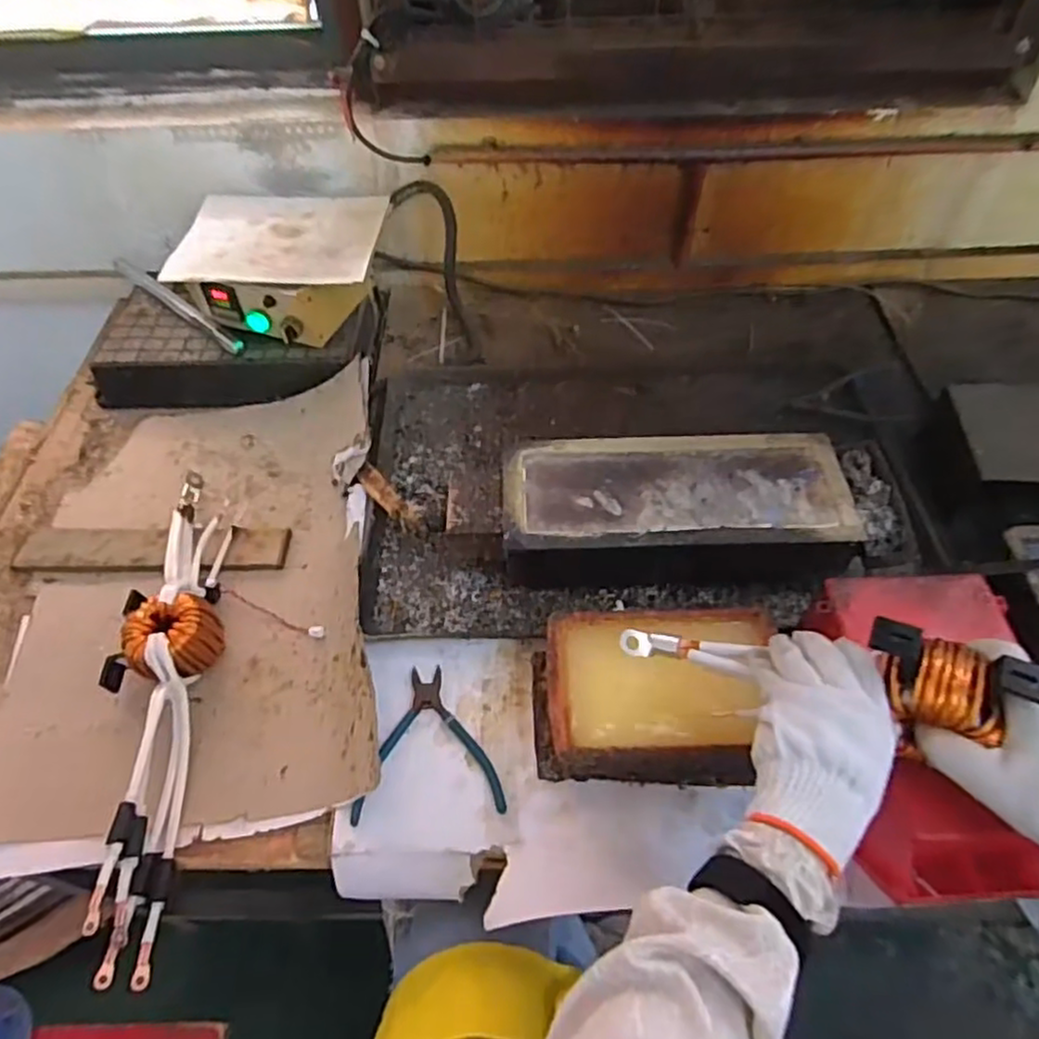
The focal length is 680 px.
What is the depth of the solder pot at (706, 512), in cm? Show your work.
Edges: (502, 514), (855, 503)
Real span across the line of sight ≈ 36.7 cm
Span in the image = sqrt((855 - 502)^2 + (514 - 503)^2) = 353 px
Distance = focal length * real span / span in the image = 680 * 36.7 / 353 = 70.7 cm
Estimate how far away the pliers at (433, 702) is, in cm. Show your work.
Edges: (440, 666), (352, 826)
Real span across the line of sight ≈ 16.3 cm
Span in the image = sqrt((440 - 352)^2 + (826 - 666)^2) = 183 px
Distance = focal length * real span / span in the image = 680 * 16.3 / 183 = 60.6 cm
